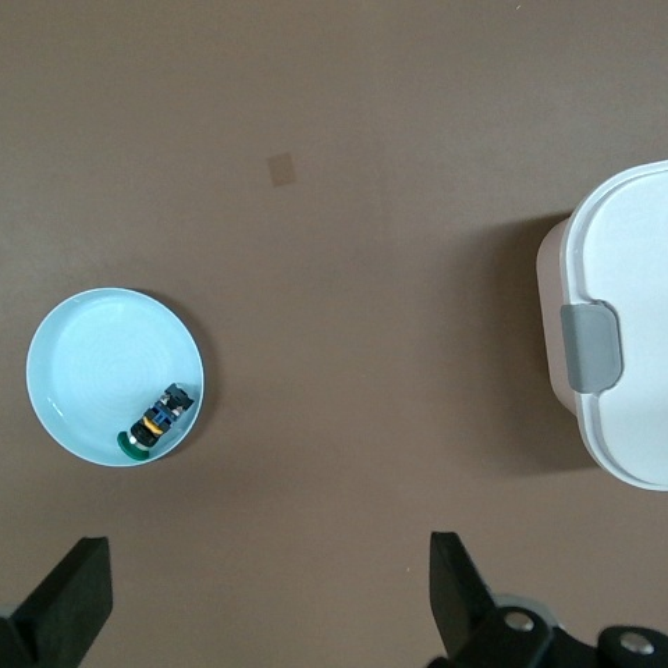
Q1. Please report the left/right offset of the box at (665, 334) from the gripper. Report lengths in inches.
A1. 10.2 in right

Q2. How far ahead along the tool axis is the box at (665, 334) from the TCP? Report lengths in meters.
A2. 0.214 m

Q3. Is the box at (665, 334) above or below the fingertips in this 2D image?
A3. above

